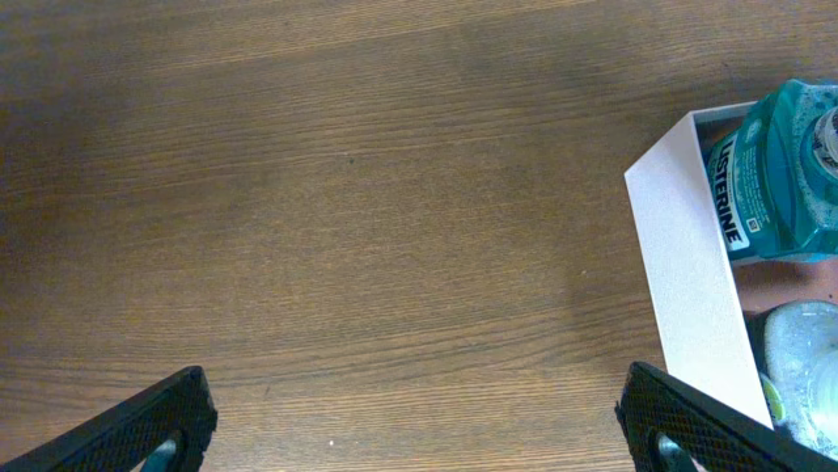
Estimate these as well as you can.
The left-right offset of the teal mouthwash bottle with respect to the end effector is 0.149 m right.
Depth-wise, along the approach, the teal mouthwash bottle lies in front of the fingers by 0.102 m.
